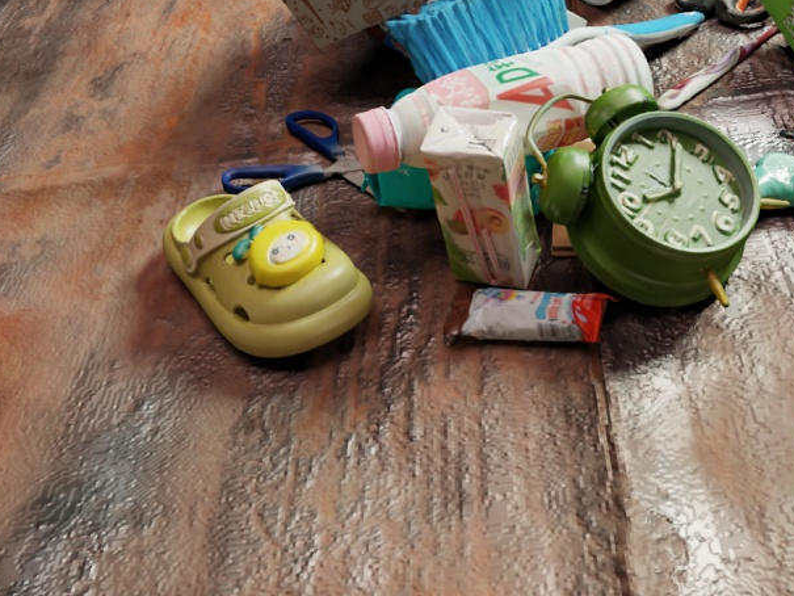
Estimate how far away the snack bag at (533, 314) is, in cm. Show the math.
Edge pixels: (467, 314), (602, 319)
True size across the line of sight: about 8.2 cm
Apparent size = sqrt((602 - 467)^2 + (319 - 314)^2) = 135 px
Focal length: about 1200 px
Depth = focal length * true size / apparent size = 1200 * 8.2 / 135 = 72.9 cm
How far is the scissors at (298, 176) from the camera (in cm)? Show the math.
Edge pixels: (221, 174), (429, 193)
True size across the line of sight: about 15.8 cm
Apparent size = sqrt((429 - 221)^2 + (193 - 174)^2) = 209 px
Depth = focal length * true size / apparent size = 1200 * 15.8 / 209 = 90.7 cm
